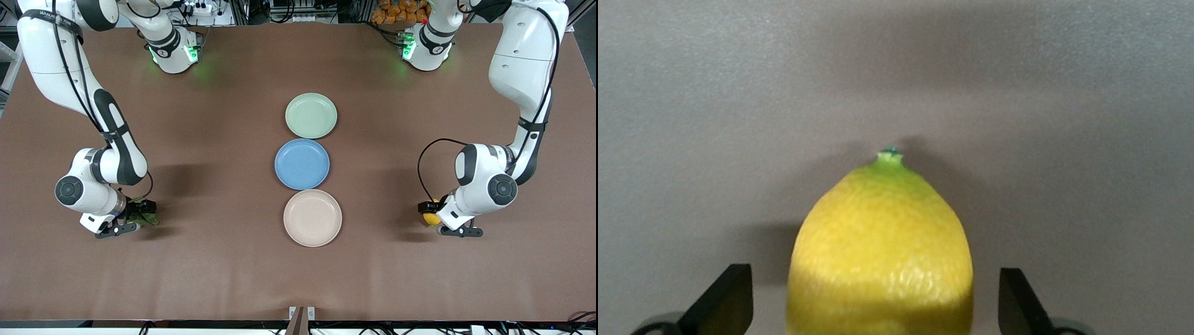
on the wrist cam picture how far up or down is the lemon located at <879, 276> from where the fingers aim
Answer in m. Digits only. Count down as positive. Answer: -0.025
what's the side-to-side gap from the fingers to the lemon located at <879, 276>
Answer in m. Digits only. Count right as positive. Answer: 0.004
